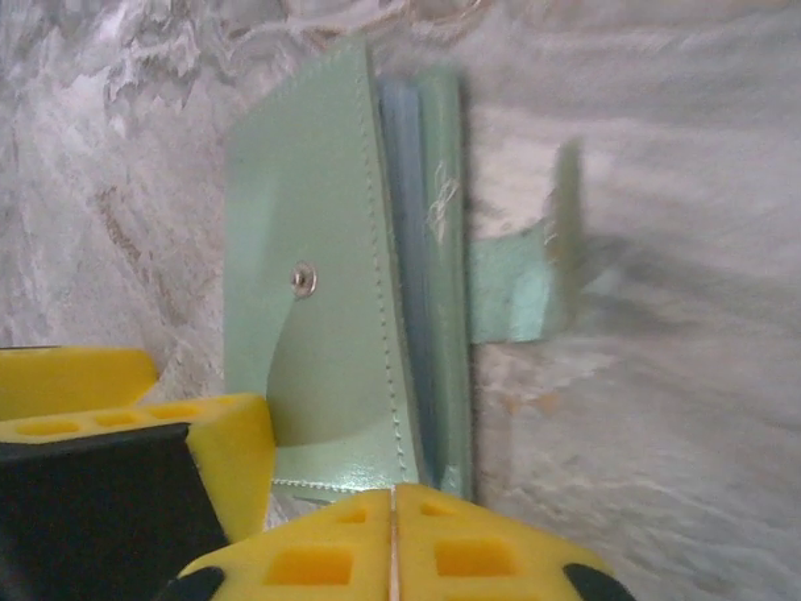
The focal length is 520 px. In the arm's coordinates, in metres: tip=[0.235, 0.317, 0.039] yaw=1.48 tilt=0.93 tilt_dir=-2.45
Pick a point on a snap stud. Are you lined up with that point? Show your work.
Snap stud: pixel (304, 277)
Going straight down, the gripper lands at: (453, 497)
Offset right in the picture ≈ -0.028 m
Offset up in the picture ≈ 0.049 m
Picture right, in the arm's axes = (cos(yaw), sin(yaw)) = (cos(1.48), sin(1.48)) = (0.091, 0.996)
Picture up, in the arm's axes = (-sin(yaw), cos(yaw)) = (-0.996, 0.091)
Move = offset right × picture right + offset up × picture up = -0.028 × (0.091, 0.996) + 0.049 × (-0.996, 0.091) = (-0.051, -0.023) m
New position = tip + move = (0.235, 0.317) + (-0.051, -0.023) = (0.184, 0.294) m
Distance to move = √((-0.051)² + (-0.023)²) = 0.056 m
Lined up (within 0.02 m)? 0.056 ≥ 0.02, so no
